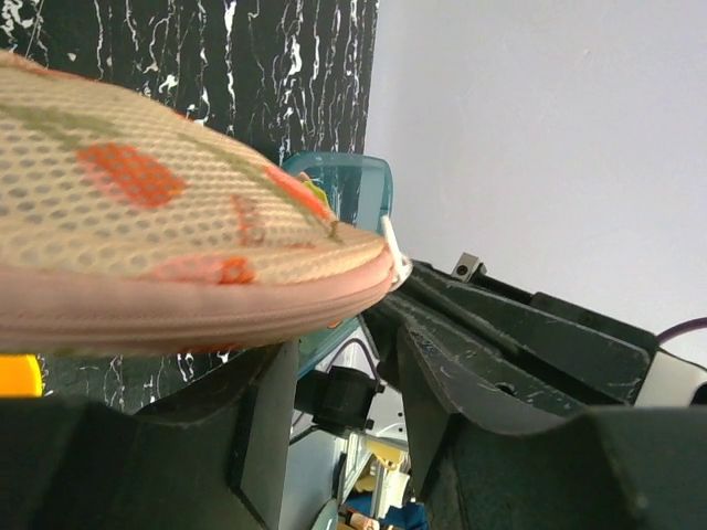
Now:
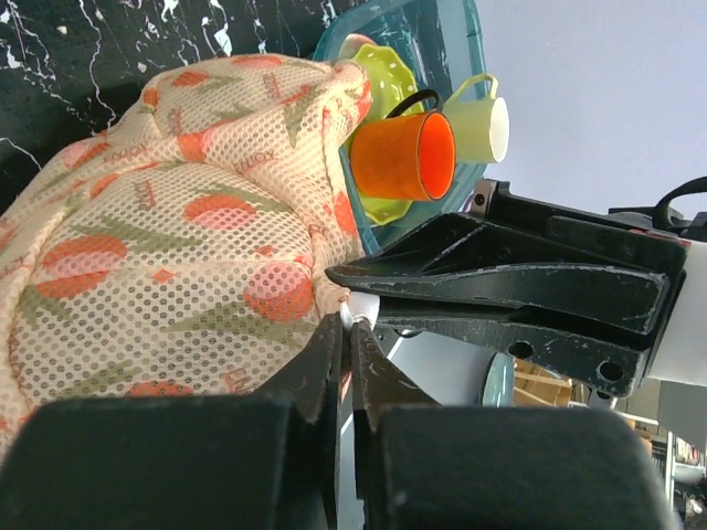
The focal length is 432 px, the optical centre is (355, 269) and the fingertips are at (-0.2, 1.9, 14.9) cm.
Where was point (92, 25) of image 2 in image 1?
[98, 66]
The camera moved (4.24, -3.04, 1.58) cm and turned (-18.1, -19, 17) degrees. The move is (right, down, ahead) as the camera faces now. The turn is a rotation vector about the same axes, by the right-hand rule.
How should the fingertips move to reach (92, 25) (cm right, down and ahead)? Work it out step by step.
Same point in image 1: (98, 66)
Lens distortion: small
With the camera's turn undone = (98, 66) rotated by (18.1, 19, -17) degrees = (171, -8)
Parallax in x = 171 - 92 = 79 px
Pixels from centre = 171 - 355 = -184 px
Depth = (focal length * move right - pixels from centre * move ahead) / parallax = (432 * 4.24 - (-184) * 1.58) / 79 = (1831.68 - (-290.72)) / 79 = 2122.4 / 79 = 26.9 cm
Right of the camera: about -16.6 cm
Down from the camera: about -15.4 cm
Offset = (right, down, depth) - fingertips = (-16.6, -15.4, 26.9) - (-0.2, 1.9, 14.9) = (-16.4, -17.3, 12.0) cm
Between the fingers? no
